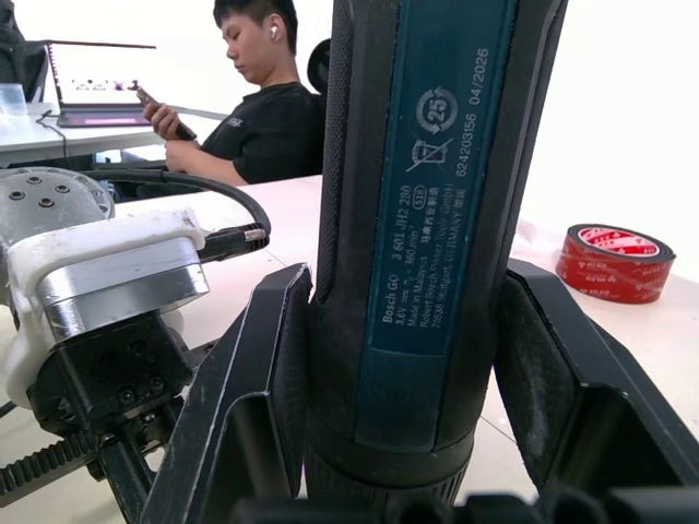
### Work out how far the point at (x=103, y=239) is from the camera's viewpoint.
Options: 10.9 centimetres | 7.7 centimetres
10.9 centimetres

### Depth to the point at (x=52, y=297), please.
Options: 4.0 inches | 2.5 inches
4.0 inches

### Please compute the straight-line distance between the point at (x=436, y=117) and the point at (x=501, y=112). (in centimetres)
0.9 centimetres

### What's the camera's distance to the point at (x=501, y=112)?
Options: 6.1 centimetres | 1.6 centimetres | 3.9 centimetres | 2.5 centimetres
6.1 centimetres

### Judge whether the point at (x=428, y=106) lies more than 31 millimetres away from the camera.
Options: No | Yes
Yes

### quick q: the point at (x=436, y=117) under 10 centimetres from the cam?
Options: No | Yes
Yes

